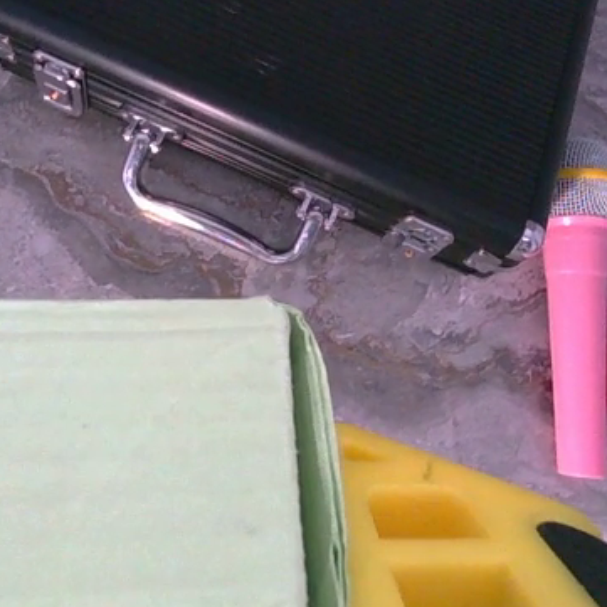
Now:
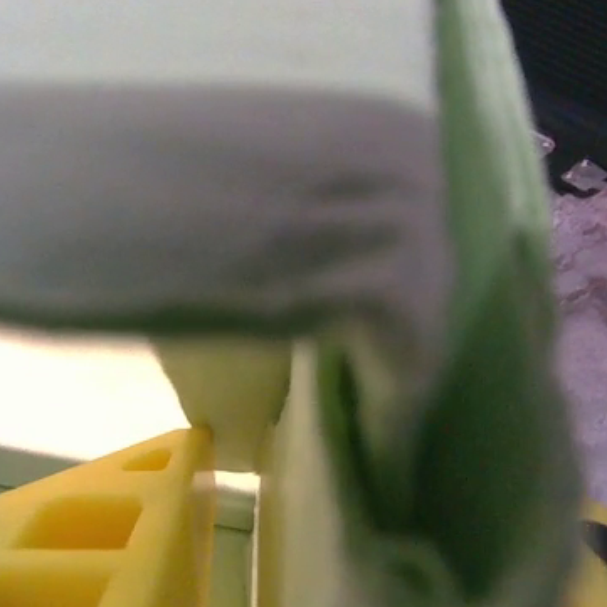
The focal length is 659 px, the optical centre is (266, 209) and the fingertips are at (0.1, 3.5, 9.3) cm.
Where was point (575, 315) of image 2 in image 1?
[482, 384]
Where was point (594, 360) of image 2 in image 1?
[500, 426]
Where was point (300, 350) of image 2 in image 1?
out of view
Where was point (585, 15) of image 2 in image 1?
[474, 119]
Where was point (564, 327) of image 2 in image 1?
[472, 397]
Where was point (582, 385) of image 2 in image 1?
[491, 450]
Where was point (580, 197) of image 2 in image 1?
[481, 277]
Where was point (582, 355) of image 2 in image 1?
[489, 422]
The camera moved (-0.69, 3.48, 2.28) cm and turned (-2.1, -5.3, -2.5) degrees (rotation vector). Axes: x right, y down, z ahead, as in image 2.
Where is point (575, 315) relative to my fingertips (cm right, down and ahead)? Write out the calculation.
In image 1: (482, 384)
Lens distortion: small
Corrected for the turn = (482, 384) rotated by (2.1, 5.3, 2.5) degrees = (542, 375)
Parallax in y = 375 - 315 = 60 px
Pixels from centre = 375 - 209 = 166 px
Depth = (focal length * move down - pixels from centre * move ahead) / parallax = (659 * 3.48 - 166 * 2.28) / 60 = (2293.32 - 378.48) / 60 = 1914.84 / 60 = 31.9 cm
Right of the camera: about 15.1 cm
Down from the camera: about 5.2 cm
From the fingertips = (right, down, depth) - fingertips = (15.1, 5.2, 31.9) - (0.1, 3.5, 9.3) = (15.0, 1.7, 22.6) cm
Between the fingers? no
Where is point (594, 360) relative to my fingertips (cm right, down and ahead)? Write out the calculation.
In image 1: (500, 426)
Lens distortion: small
Corrected for the turn = (500, 426) rotated by (2.1, 5.3, 2.5) degrees = (558, 419)
Parallax in y = 419 - 360 = 59 px
Pixels from centre = 419 - 209 = 210 px
Depth = (focal length * move down - pixels from centre * move ahead) / parallax = (659 * 3.48 - 210 * 2.28) / 59 = (2293.32 - 478.8) / 59 = 1814.52 / 59 = 30.8 cm
Right of the camera = (x - centre x) * depth / focal length = (594 - 266) * 30.8 / 659 = 15.3 cm
Down from the camera = (y - centre y) * depth / focal length = (360 - 209) * 30.8 / 659 = 7.1 cm
From the fingertips = (right, down, depth) - fingertips = (15.3, 7.1, 30.8) - (0.1, 3.5, 9.3) = (15.2, 3.6, 21.5) cm
Between the fingers? no
